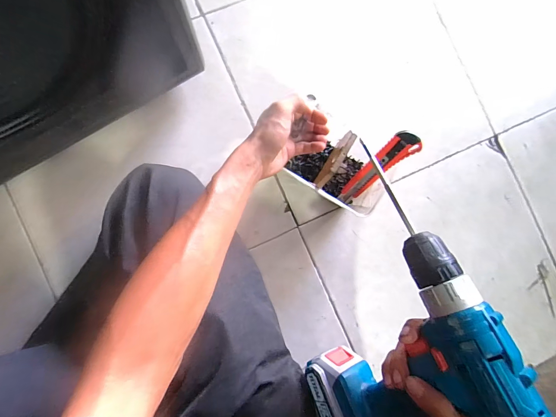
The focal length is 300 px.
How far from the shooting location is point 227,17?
519 millimetres

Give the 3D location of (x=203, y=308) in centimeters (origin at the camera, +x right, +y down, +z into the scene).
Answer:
(-7.3, 9.7, 29.6)

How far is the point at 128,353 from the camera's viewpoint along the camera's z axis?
0.760 ft

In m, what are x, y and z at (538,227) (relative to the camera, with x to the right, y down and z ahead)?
(0.470, 0.034, 0.551)

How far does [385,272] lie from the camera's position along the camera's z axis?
0.526 meters

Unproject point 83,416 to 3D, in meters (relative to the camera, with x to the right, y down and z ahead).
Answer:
(-0.129, 0.137, 0.200)

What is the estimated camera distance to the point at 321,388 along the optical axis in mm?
345

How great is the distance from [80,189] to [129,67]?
20.3 centimetres

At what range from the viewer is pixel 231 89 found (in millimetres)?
515

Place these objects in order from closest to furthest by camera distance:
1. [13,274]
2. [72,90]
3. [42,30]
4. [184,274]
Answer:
[184,274] < [42,30] < [72,90] < [13,274]

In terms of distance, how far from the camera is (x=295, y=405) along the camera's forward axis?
0.343m

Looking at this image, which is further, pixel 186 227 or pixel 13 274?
pixel 13 274

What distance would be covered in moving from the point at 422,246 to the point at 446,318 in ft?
0.214

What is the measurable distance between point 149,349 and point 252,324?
13.8 cm

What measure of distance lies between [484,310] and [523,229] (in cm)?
39.5

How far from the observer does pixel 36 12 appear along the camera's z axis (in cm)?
36.2

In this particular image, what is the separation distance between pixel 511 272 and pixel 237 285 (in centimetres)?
49.5

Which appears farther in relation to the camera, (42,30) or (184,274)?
(42,30)

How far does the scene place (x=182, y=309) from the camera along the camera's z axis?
0.268 m

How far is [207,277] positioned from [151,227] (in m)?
0.123

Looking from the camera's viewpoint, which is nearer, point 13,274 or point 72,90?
point 72,90

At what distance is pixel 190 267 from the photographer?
0.909ft

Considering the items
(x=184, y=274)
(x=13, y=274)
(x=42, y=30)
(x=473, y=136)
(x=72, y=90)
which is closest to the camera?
(x=184, y=274)
